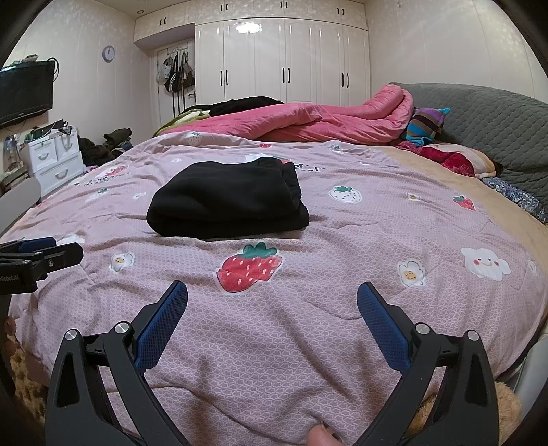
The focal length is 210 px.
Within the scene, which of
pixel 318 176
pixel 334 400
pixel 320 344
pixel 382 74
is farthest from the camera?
pixel 382 74

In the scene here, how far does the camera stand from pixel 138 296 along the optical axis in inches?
5.91

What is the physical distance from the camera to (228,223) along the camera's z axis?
0.241 m

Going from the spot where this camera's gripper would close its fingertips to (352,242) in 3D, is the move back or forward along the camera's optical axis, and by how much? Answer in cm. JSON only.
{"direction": "forward", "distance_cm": 6.0}

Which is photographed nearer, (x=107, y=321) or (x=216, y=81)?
(x=107, y=321)

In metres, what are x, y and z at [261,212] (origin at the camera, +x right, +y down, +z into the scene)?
(-0.012, -0.014, 0.235)

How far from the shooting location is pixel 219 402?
9.0cm

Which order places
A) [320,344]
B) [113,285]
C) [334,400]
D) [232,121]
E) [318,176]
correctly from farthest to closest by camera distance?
[232,121] → [318,176] → [113,285] → [320,344] → [334,400]

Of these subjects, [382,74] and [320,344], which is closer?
[320,344]

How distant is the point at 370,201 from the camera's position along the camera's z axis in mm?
334

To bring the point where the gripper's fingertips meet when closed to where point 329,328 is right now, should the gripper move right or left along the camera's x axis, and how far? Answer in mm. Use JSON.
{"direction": "right", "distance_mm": 37}

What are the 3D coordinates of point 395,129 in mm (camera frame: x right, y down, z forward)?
(785, -610, 1079)

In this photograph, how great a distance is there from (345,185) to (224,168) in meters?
0.237

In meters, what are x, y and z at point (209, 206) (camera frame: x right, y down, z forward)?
(-0.073, -0.022, 0.236)

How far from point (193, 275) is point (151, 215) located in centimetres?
11.3

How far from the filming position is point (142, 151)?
0.722m

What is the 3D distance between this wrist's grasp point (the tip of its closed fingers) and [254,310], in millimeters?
34

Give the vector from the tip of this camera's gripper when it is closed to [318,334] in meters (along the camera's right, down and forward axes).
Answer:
(0.029, 0.036, -0.006)

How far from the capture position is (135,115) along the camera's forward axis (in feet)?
7.556

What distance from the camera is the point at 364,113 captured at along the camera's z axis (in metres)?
1.159

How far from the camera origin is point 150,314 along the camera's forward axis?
0.242ft

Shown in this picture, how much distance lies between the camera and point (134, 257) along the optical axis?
200 mm

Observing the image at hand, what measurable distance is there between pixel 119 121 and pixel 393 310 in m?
3.121

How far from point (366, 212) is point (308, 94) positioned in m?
2.690

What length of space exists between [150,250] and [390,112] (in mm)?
1612

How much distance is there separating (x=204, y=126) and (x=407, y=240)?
101.6cm

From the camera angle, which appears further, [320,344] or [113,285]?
[113,285]
